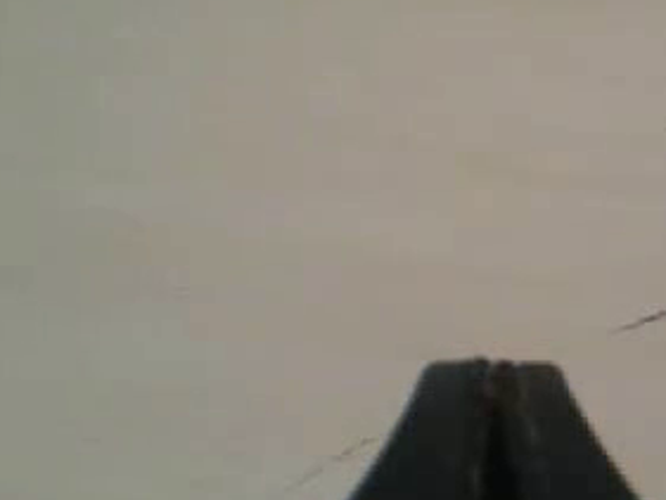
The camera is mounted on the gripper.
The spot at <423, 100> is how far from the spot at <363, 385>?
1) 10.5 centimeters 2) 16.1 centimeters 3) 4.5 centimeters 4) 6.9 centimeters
2)
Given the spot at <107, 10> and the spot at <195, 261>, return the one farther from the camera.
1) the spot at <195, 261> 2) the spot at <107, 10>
2)
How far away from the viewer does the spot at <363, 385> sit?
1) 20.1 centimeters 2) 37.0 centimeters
2)
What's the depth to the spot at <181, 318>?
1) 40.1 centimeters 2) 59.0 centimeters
1)
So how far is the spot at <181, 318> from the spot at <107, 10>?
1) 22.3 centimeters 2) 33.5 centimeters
1)
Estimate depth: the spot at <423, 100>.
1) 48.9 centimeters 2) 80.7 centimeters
1)
